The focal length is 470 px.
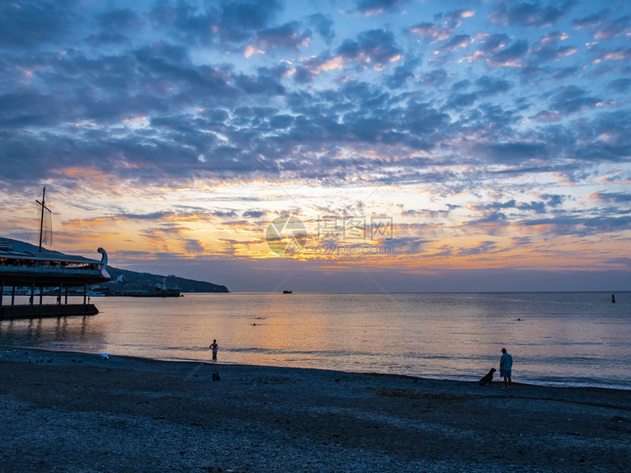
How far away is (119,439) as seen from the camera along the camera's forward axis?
12.4m

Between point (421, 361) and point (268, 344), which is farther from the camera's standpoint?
point (268, 344)

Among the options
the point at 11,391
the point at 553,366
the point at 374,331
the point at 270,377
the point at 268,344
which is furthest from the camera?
the point at 374,331

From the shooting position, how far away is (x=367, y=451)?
12.0 m

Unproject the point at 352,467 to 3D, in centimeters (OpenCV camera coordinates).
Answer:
(86, 531, 1068)

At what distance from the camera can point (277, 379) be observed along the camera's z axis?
25.6 meters

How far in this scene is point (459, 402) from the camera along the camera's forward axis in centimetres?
1942

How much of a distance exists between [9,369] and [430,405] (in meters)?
21.6

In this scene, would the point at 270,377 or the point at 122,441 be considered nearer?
the point at 122,441

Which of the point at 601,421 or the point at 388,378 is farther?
the point at 388,378

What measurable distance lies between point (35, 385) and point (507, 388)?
2233cm

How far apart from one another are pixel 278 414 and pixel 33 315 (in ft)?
247

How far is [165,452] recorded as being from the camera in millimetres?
11467

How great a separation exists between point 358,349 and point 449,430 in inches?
1262

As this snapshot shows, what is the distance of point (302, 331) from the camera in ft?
222

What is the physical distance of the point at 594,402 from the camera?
2133 cm

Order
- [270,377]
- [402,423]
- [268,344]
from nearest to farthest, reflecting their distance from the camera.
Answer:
[402,423], [270,377], [268,344]

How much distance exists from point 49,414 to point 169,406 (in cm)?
378

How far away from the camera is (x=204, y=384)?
22797 mm

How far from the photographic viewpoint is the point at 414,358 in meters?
39.1

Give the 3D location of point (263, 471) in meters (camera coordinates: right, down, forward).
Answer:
(-1.13, 5.17, 10.29)

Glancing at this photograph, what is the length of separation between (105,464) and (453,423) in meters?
10.5

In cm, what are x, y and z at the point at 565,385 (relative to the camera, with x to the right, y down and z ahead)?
(1517, 906, 2789)
